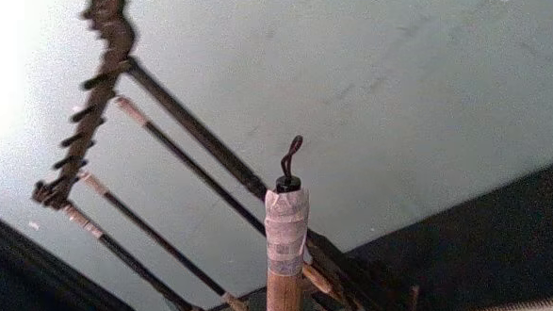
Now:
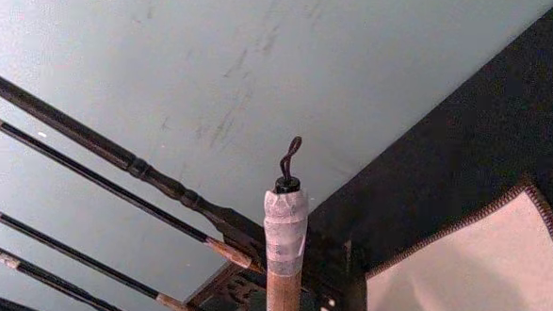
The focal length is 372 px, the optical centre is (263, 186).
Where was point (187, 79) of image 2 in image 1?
[288, 98]
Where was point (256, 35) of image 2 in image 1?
[367, 73]
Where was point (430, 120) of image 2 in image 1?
[518, 186]
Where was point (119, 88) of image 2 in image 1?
[220, 92]
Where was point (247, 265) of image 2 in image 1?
[327, 291]
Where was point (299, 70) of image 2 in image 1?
[399, 112]
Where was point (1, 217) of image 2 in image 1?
[106, 193]
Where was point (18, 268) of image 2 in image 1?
[100, 238]
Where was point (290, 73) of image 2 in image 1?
[389, 114]
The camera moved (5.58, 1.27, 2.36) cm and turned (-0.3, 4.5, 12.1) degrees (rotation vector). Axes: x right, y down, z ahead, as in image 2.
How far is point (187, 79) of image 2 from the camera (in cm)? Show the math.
Same point in image 1: (288, 98)
Lens distortion: small
With the camera's turn undone = (288, 98) rotated by (0.3, -4.5, -12.1) degrees = (240, 96)
Shift in x = 240 - 187 = 53 px
Pixels from centre = 240 - 263 = -23 px
Depth = (focal length * move right - pixels from centre * move ahead) / shift = (372 * 5.58 - (-23) * 2.36) / 53 = (2075.76 - (-54.28)) / 53 = 2130.04 / 53 = 40.2 cm
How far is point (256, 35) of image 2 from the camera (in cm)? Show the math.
Same point in image 1: (367, 73)
Lens distortion: small
With the camera's turn undone = (367, 73) rotated by (0.3, -4.5, -12.1) degrees = (311, 57)
Shift in x = 311 - 256 = 55 px
Pixels from centre = 311 - 263 = 48 px
Depth = (focal length * move right - pixels from centre * move ahead) / shift = (372 * 5.58 - 48 * 2.36) / 55 = (2075.76 - 113.28) / 55 = 1962.48 / 55 = 35.7 cm
